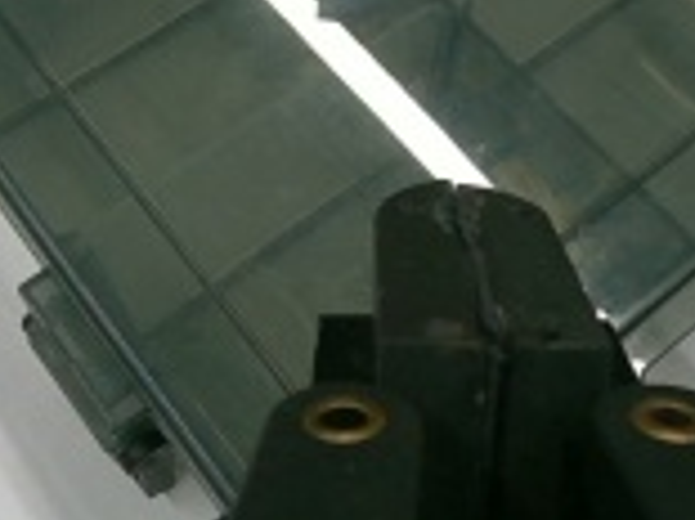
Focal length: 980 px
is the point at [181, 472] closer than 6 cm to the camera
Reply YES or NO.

NO

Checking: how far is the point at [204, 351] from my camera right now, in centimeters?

Depth: 11.3 cm.

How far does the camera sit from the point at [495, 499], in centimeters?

The point at [495, 499] sits about 8.0 cm away.

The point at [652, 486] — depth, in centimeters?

I'd say 6.4 cm.

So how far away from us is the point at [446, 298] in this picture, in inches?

The camera is 3.2 in from the point at [446, 298].

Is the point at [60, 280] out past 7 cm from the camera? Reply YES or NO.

YES

